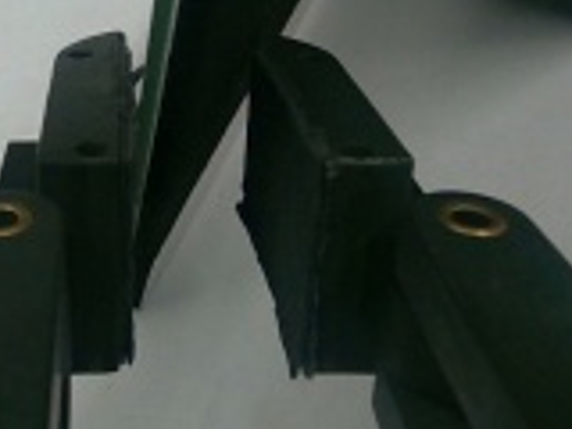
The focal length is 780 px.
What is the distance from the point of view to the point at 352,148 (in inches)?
3.21

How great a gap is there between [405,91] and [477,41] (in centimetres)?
2.1

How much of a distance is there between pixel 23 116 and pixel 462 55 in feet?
0.316

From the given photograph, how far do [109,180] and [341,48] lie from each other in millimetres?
107

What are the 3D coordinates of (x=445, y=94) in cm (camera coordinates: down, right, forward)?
(-2.5, 3.2, 16.9)

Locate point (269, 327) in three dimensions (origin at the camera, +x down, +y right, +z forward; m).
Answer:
(0.020, -0.004, 0.143)

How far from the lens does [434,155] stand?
0.162 metres

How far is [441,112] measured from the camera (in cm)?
16.7

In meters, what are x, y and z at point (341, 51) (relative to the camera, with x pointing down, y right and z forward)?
(-0.036, 0.012, 0.174)

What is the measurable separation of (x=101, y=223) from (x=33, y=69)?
0.104 metres

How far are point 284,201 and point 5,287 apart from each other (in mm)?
36

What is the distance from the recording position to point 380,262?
8.3cm

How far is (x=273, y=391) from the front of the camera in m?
0.138

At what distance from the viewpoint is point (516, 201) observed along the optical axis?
15.7 centimetres

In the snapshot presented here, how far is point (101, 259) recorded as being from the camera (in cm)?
8.0

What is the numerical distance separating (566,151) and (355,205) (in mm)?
96

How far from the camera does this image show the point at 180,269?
0.148m

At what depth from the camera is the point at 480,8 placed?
181mm

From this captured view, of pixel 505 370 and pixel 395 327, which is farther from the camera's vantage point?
pixel 395 327
